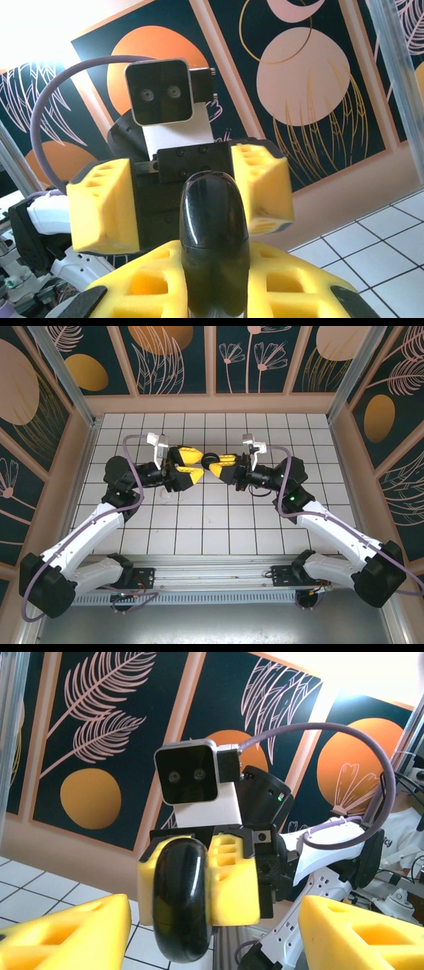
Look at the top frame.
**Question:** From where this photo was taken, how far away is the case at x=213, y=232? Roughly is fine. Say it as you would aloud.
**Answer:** Three inches.

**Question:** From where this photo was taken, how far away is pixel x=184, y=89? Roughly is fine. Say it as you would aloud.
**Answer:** Seven inches.

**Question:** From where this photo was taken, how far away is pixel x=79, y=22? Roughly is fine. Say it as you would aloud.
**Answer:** Twenty-five inches.

